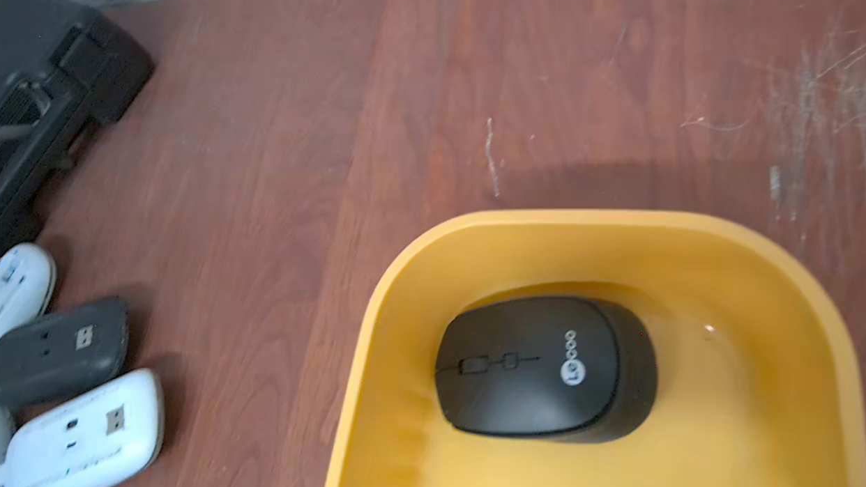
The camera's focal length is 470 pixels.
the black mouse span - 9.6 centimeters.
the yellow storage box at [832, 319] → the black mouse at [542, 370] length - 9.8 centimeters.
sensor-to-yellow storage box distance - 14.0 centimeters.
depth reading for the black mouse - 19.3 centimeters.
